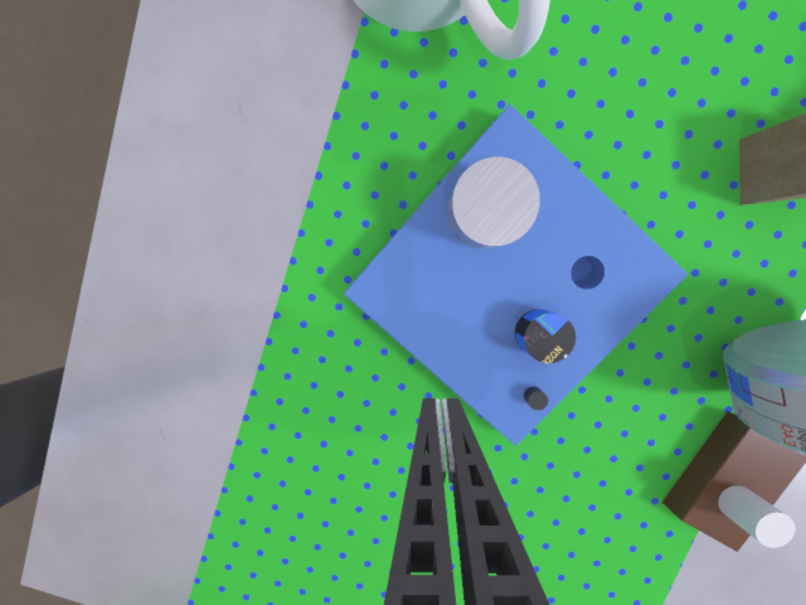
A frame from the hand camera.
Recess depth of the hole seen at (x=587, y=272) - 1.2cm
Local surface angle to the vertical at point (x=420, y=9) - 4 deg
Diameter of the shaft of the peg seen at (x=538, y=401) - 1.0cm
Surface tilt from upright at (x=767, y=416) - 1 deg
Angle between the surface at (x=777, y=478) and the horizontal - 0 deg
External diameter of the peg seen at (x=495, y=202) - 3.6cm
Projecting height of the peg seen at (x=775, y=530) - 1.9cm
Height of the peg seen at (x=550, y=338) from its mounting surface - 1.5cm
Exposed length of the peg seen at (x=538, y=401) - 0.7cm
